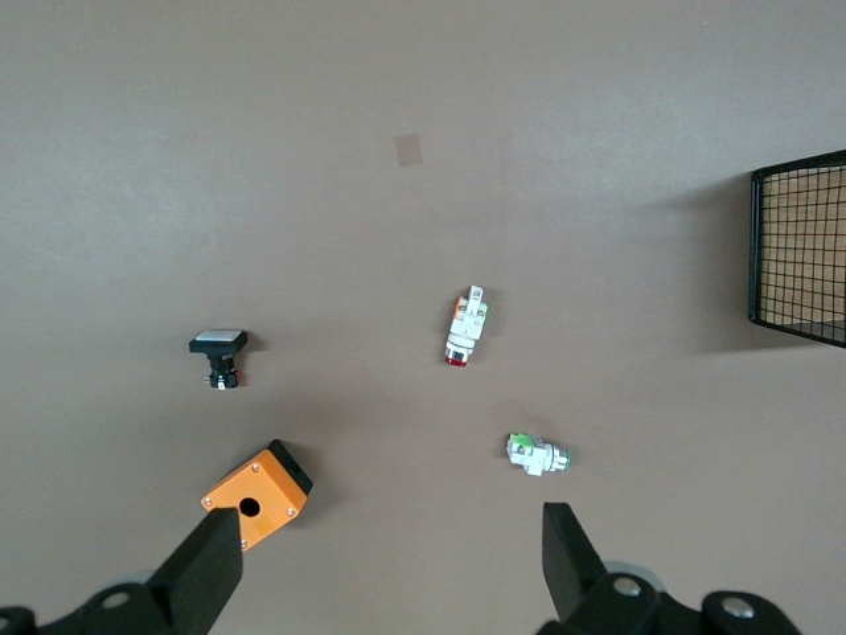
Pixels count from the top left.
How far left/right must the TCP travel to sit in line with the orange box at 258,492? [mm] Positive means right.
-162
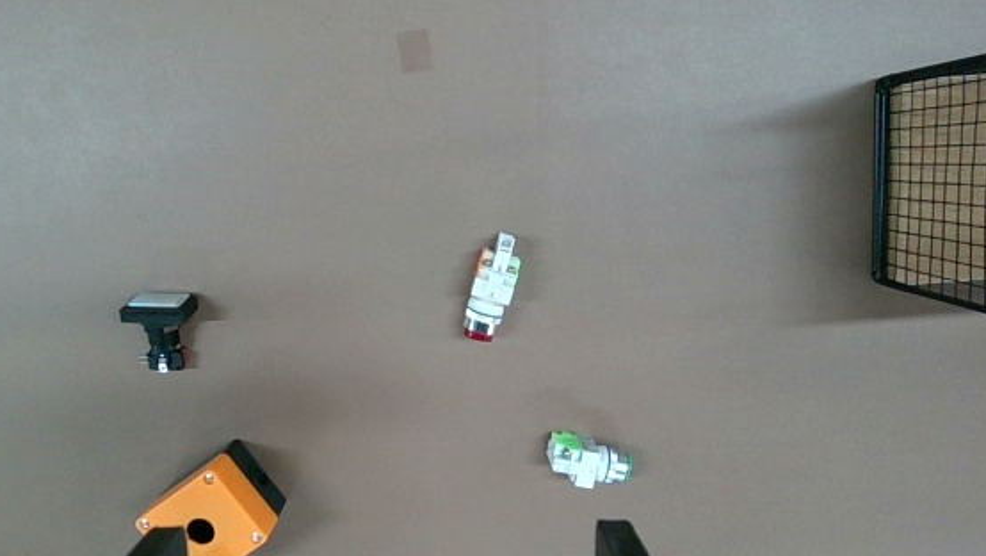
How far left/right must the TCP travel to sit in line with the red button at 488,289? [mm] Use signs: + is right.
46
